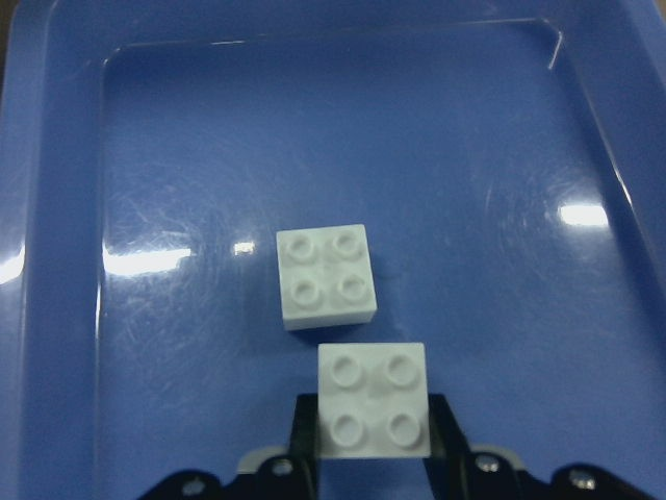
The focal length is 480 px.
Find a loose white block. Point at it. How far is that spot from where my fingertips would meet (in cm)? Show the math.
Where the fingertips would meet: at (371, 427), depth ~ 16.0 cm
Loose white block: at (325, 275), depth ~ 16.4 cm
Forward = object depth - fingertip depth = 16.4 - 16.0 = 0.4 cm
Right of the fingertips ~ -1.6 cm
Down from the fingertips ~ -5.0 cm
Straight-line distance = sqrt(forward**2 + right**2 + down**2) = sqrt(0.4**2 + (-1.6)**2 + (-5.0)**2) = 5.3 cm
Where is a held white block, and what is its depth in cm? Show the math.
Location: (372, 401)
Edges: (374, 343), (374, 458)
Size in pixels = 458 - 343 = 115 px
Actual size ~ 3.2 cm
Depth = focal length * actual size / size in pixels = 480 * 3.2 / 115 = 13.4 cm
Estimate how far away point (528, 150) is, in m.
0.212
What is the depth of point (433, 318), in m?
0.182
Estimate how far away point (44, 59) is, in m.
0.180
